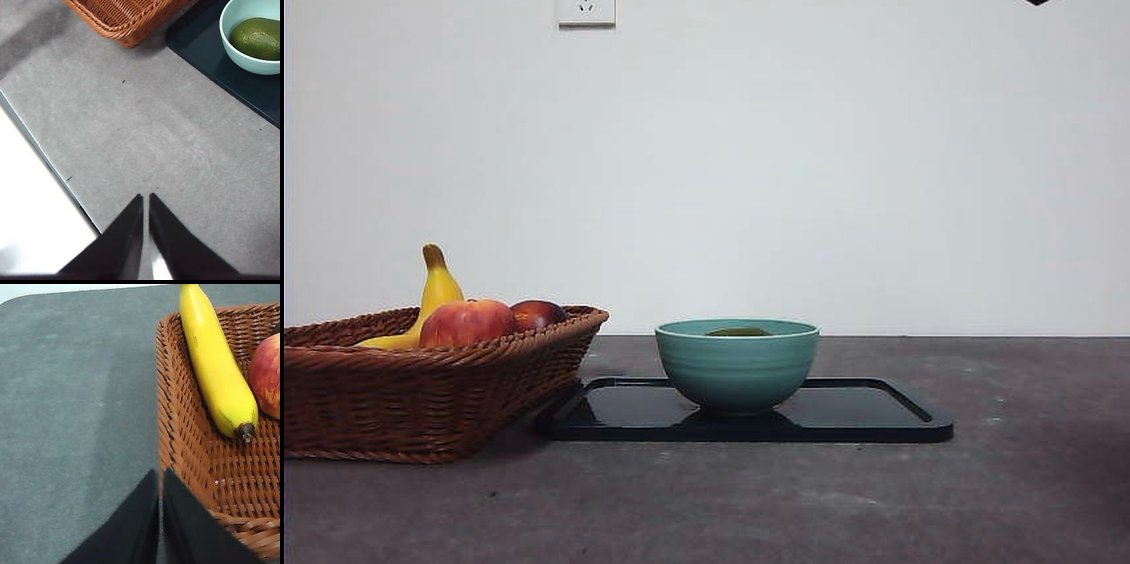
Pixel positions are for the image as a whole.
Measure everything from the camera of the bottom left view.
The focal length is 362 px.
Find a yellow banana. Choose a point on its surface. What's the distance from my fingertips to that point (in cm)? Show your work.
Where the fingertips would meet: pixel (163, 479), depth ≈ 12.3 cm
Yellow banana: pixel (215, 360), depth ≈ 31.6 cm
Ahead = object depth - fingertip depth = 31.6 - 12.3 = 19.3 cm
Right of the fingertips ≈ 4.6 cm
Down from the fingertips ≈ -5.8 cm
Distance = sqrt(ahead^2 + right^2 + down^2) = sqrt(19.3^2 + 4.6^2 + (-5.8)^2) = 20.7 cm
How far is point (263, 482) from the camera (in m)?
0.259
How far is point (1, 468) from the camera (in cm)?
29.7
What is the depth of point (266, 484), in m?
0.257
